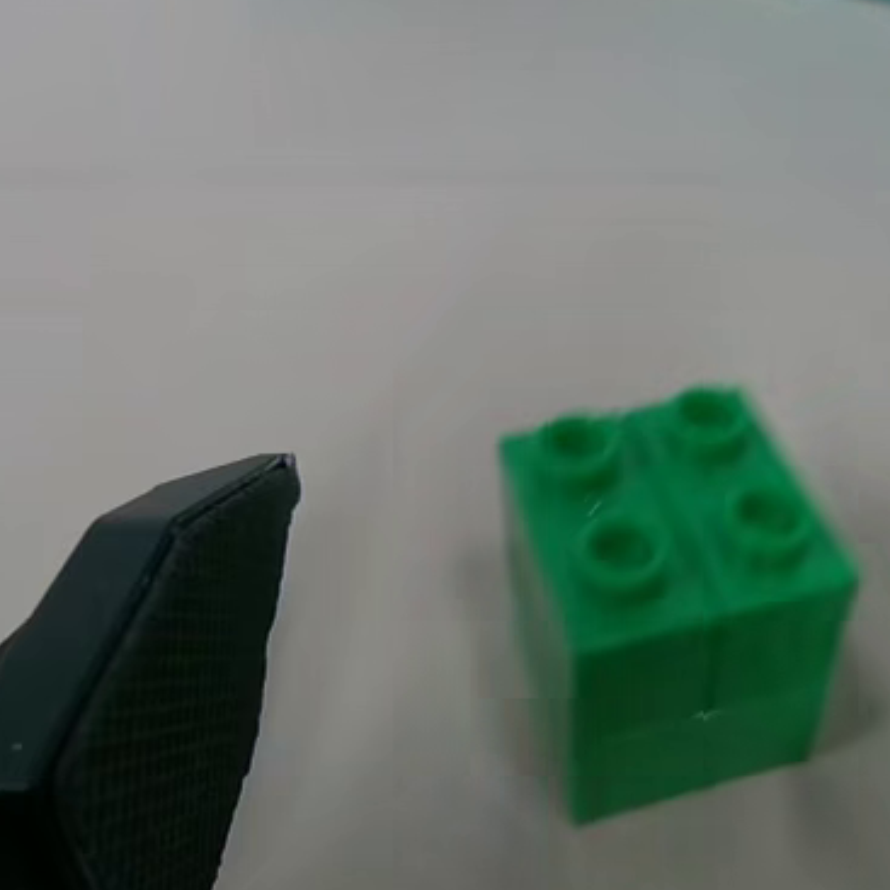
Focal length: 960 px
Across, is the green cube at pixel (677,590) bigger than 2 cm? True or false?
true
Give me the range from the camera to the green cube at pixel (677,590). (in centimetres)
10.1 cm
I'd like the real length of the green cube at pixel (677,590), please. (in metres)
0.048 m
